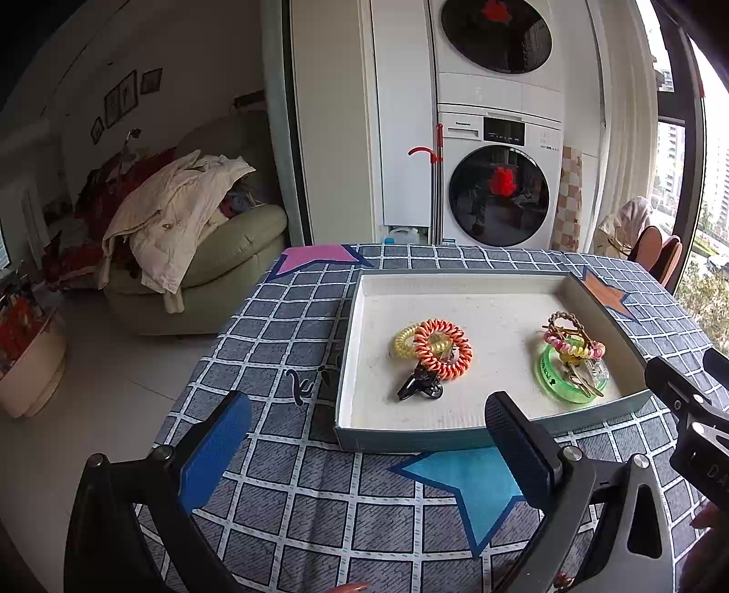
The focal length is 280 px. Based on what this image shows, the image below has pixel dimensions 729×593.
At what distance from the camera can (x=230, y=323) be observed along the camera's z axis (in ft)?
1.066

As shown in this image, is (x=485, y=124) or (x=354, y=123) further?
(x=485, y=124)

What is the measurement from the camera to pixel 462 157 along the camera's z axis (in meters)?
1.048

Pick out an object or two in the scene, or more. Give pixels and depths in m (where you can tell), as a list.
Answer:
- yellow spiral tie [405, 341]
- green bangle [570, 377]
- pink-yellow beaded bracelet [575, 346]
- orange spiral hair tie [443, 350]
- grey-green tray [410, 436]: 0.164 m
- brown braided ring [565, 321]

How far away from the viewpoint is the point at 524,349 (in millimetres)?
251

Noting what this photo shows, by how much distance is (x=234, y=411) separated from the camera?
0.293 ft

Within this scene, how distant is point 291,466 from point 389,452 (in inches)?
2.84

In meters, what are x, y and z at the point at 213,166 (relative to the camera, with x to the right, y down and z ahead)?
(-0.661, -0.625, 0.956)

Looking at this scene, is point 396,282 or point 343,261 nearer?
point 396,282

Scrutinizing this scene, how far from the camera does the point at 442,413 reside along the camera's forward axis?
0.674ft

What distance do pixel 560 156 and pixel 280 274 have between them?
1318 millimetres

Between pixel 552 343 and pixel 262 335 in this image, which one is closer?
pixel 552 343

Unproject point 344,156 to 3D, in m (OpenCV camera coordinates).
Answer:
(-0.084, -0.560, 0.901)

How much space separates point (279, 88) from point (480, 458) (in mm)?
1187

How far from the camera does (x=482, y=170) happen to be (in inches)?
41.65

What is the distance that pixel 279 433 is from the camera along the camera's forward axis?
202 millimetres

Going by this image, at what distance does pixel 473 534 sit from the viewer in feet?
0.413

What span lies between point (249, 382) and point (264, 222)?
0.818m
